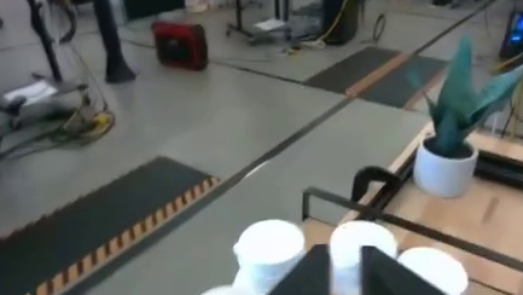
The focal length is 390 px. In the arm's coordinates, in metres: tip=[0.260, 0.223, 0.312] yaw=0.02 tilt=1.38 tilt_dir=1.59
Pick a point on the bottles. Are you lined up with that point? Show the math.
Bottles: at (272, 244)
Spot straight below the gripper: below the picture
Error right in the picture ≈ -0.033 m
Error up in the picture ≈ 0.098 m
Picture right, in the arm's axes = (cos(yaw), sin(yaw)) = (cos(0.02), sin(0.02)) = (1.000, 0.020)
Picture up, in the arm's axes = (-sin(yaw), cos(yaw)) = (-0.020, 1.000)
Move = error right × picture right + error up × picture up = -0.033 × (1.000, 0.020) + 0.098 × (-0.020, 1.000) = (-0.035, 0.097) m
Target = tip + move = (0.260, 0.223) + (-0.035, 0.097) = (0.225, 0.320) m
Distance to move = √((-0.035)² + 0.097²) = 0.103 m
Lined up (within 0.02 m)? 0.103 ≥ 0.02, so no
